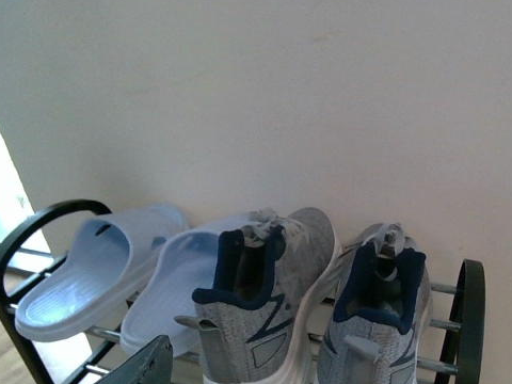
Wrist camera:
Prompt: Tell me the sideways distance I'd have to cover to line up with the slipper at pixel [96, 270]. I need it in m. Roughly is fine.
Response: 0.25 left

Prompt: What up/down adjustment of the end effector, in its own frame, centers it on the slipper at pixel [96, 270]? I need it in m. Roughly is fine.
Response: 0.18 down

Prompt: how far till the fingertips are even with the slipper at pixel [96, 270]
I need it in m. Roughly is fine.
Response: 0.32

